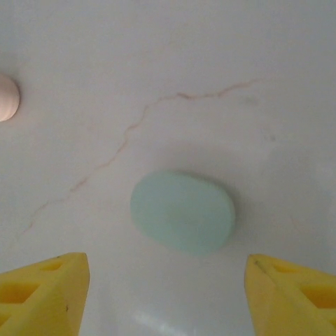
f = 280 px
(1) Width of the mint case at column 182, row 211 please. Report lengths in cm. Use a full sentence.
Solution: To fit around the mint case at column 182, row 211, the fingers should spread 4.1cm.
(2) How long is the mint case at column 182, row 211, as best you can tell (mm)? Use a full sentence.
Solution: Taking its longest dimension, the mint case at column 182, row 211 measures about 60mm.
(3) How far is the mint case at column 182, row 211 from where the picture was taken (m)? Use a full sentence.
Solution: The z-distance from the camera to the mint case at column 182, row 211 is 0.148m.
